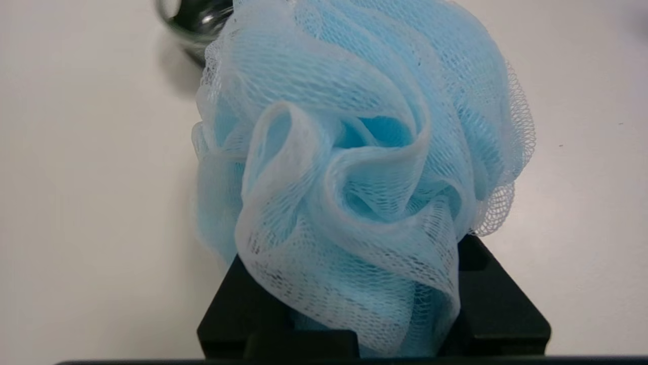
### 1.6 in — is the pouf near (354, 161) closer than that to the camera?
No

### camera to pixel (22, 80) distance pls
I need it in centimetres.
24.9 cm

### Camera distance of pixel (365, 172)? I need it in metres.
0.078 m

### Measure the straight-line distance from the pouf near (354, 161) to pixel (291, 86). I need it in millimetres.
24 mm

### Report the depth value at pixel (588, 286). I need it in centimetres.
18.6 cm

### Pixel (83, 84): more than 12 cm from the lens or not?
Yes

